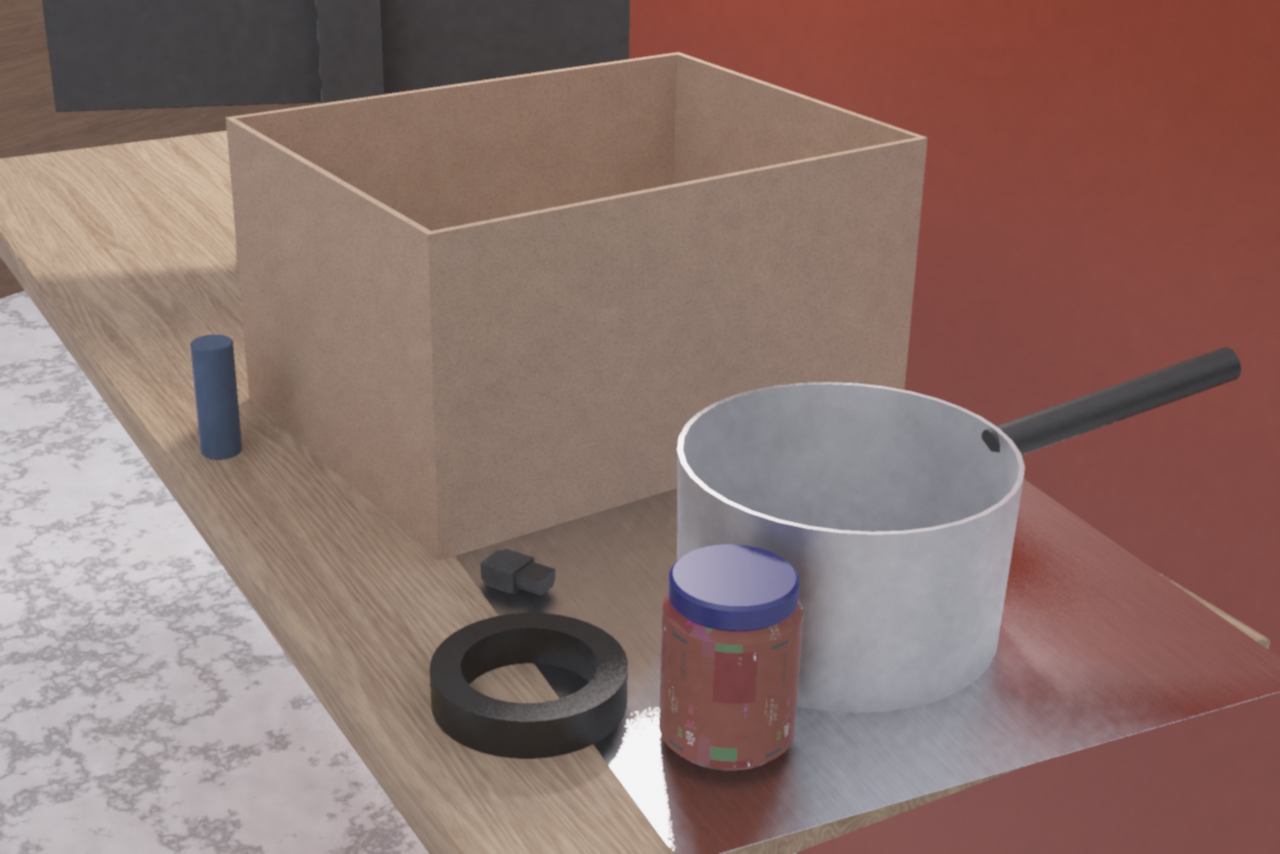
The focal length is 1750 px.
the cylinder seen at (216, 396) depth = 1.23 meters.
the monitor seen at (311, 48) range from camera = 1.57 meters.
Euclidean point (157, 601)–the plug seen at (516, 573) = 1.66 meters.
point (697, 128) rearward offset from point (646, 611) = 0.38 meters.
